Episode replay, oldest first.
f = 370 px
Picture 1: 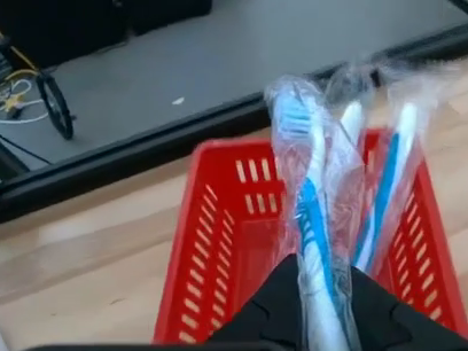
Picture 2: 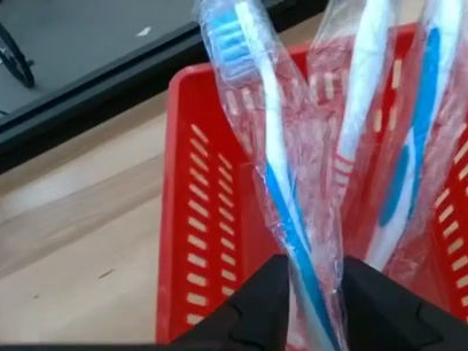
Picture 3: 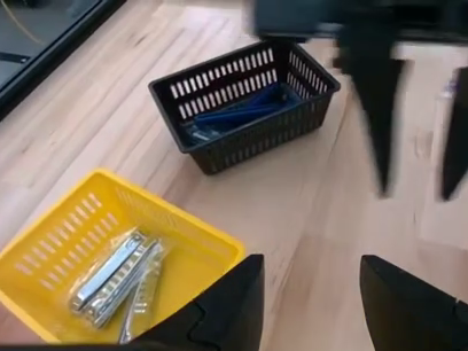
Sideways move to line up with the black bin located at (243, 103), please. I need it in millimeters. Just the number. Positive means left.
+52

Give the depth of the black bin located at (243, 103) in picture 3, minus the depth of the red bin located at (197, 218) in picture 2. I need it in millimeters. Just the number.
266

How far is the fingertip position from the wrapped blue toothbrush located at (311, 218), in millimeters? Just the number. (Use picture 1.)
17

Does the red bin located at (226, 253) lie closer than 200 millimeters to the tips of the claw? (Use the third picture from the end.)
yes

